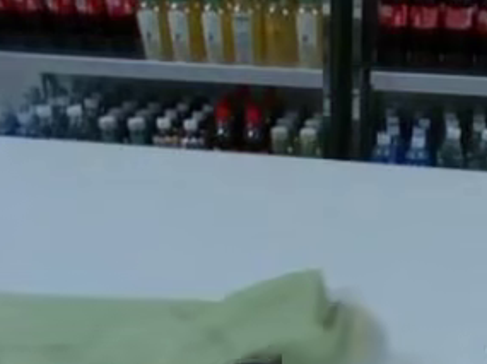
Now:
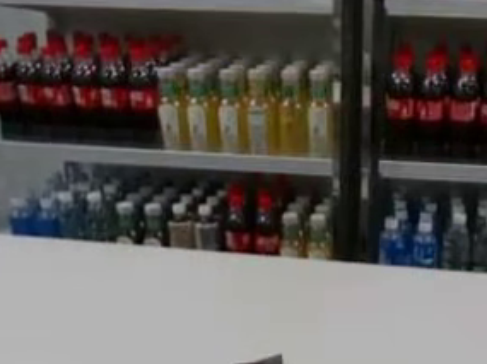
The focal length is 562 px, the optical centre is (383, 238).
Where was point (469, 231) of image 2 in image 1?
[462, 147]
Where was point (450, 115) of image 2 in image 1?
[445, 22]
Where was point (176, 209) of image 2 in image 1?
[161, 124]
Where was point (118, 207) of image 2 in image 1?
[100, 122]
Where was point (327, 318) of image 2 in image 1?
[318, 214]
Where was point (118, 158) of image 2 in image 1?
[97, 69]
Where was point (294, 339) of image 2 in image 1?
[284, 233]
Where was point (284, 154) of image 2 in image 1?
[272, 65]
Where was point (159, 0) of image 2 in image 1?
out of view
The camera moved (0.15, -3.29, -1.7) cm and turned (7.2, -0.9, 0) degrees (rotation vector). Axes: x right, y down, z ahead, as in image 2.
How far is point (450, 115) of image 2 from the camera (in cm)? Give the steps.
Same point in image 1: (445, 22)
Lens distortion: small
Corrected for the turn = (445, 22) rotated by (-7.2, 0.9, 0) degrees = (451, 99)
Disparity in y = 99 - 115 = -16 px
Pixels from centre = 99 - 238 = -139 px
Depth = (focal length × move down - pixels from centre × move ahead) / disparity = (562 × (-3.29) - (-139) × (-1.7)) / (-16) = (-1848.98 - 236.3) / (-16) = -2085.28 / (-16) = 130.3 cm
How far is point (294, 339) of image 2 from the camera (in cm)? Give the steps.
Same point in image 1: (284, 233)
Lens distortion: small
Corrected for the turn = (284, 233) rotated by (-7.2, 0.9, 0) degrees = (292, 304)
Disparity in y = 304 - 339 = -35 px
Pixels from centre = 304 - 238 = 66 px
Depth = (focal length × move down - pixels from centre × move ahead) / disparity = (562 × (-3.29) - 66 × (-1.7)) / (-35) = (-1848.98 - (-112.2)) / (-35) = -1736.78 / (-35) = 49.6 cm
